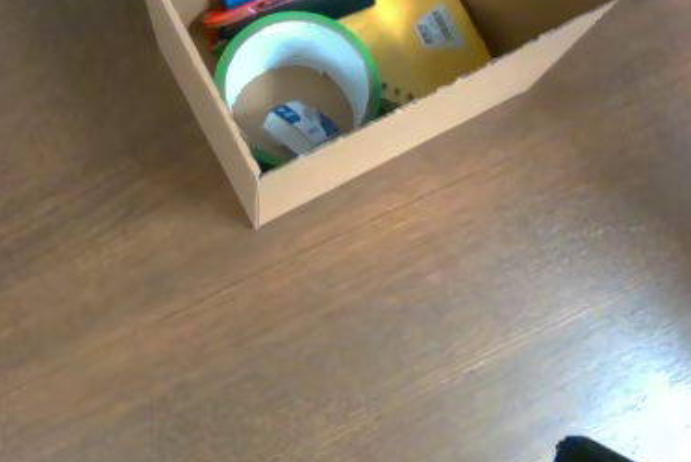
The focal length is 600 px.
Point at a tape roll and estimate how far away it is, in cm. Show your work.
Pixel: (289, 39)
Opposite edges: (225, 54), (377, 77)
Apparent span = sqrt((377 - 225)^2 + (77 - 54)^2) = 154 px
Real span: about 8.3 cm
Distance = focal length * real span / apparent span = 600 * 8.3 / 154 = 32.3 cm
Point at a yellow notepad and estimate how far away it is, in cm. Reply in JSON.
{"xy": [417, 32], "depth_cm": 36.0}
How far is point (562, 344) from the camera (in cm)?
35.3
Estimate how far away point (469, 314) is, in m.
0.35
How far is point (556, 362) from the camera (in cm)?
35.1
